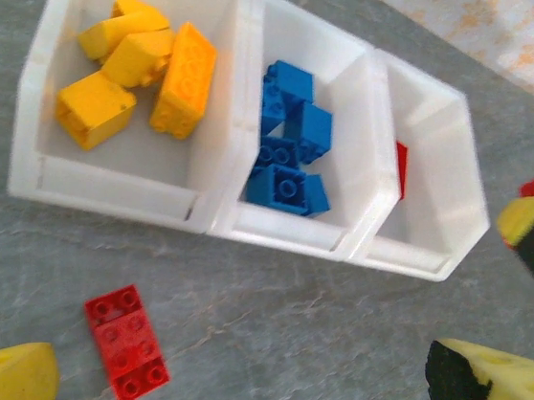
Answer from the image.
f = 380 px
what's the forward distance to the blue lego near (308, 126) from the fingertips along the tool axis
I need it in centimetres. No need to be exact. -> 26 centimeters
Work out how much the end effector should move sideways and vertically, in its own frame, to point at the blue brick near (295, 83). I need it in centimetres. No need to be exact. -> 5 centimeters right and 4 centimeters up
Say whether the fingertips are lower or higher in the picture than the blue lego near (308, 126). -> lower
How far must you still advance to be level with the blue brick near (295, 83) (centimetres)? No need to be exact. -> 28 centimeters
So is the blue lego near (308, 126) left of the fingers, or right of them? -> right
